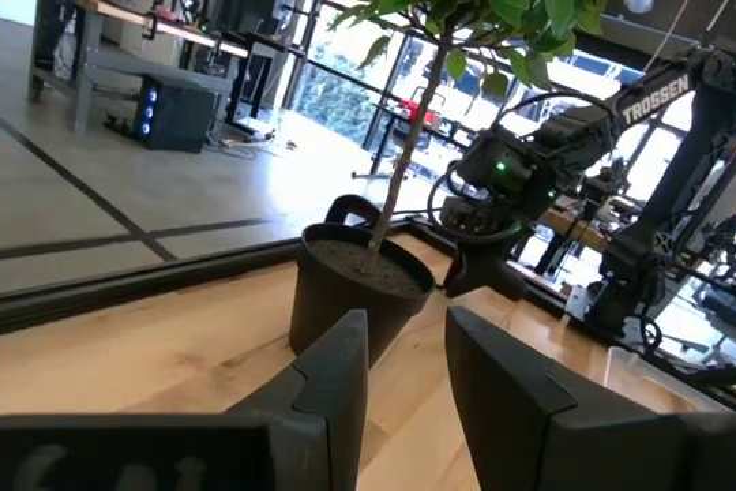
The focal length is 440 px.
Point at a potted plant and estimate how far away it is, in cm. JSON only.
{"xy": [500, 25], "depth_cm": 29.3}
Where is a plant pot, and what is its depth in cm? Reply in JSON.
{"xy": [330, 291], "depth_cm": 33.5}
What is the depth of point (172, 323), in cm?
35.9
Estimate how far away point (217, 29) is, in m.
3.622
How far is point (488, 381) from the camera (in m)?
0.078
